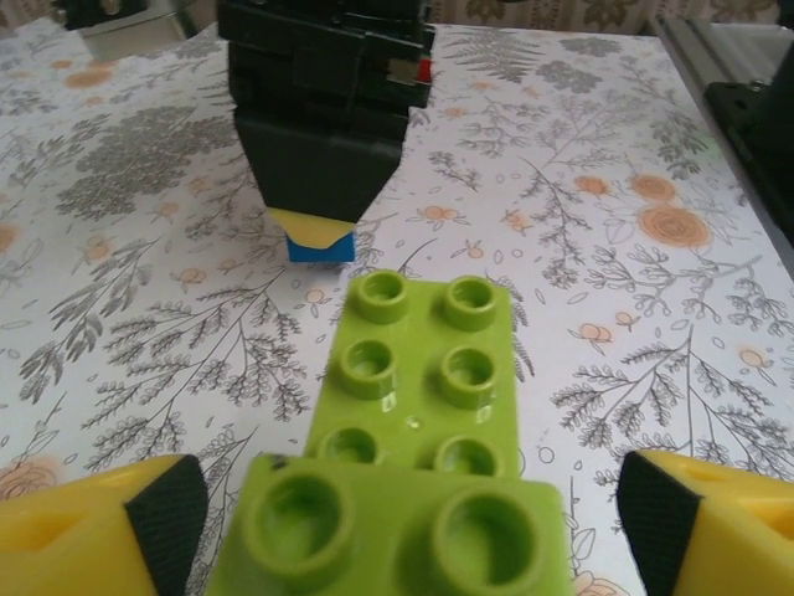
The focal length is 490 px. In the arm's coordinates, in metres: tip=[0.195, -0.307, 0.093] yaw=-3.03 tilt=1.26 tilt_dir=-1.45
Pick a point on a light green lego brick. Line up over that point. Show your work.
Light green lego brick: at (417, 394)
Where the gripper would land: (410, 475)
Error right in the picture ≈ 0.001 m
Error up in the picture ≈ 0.001 m
Picture right, in the arm's axes = (cos(yaw), sin(yaw)) = (cos(-3.03), sin(-3.03)) = (-0.994, -0.111)
Picture up, in the arm's axes = (-sin(yaw), cos(yaw)) = (0.111, -0.994)
Move = error right · picture right + error up · picture up = 0.001 · (-0.994, -0.111) + 0.001 · (0.111, -0.994) = (-0.001, -0.001) m
New position = tip + move = (0.195, -0.307) + (-0.001, -0.001) = (0.194, -0.308) m
Distance to move = √((-0.001)² + (-0.001)²) = 0.001 m
Lined up to begin with (within 0.02 m)? 0.001 < 0.02, so yes
